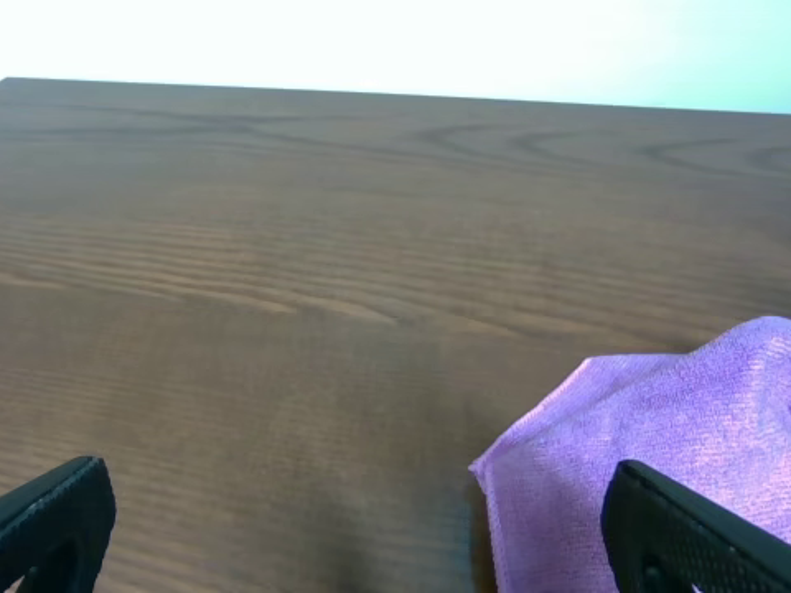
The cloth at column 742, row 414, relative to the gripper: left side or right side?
right
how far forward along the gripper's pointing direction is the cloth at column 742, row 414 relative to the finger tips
~82 millimeters
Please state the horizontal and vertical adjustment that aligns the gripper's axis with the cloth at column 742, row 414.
140 millimeters right, then 49 millimeters down
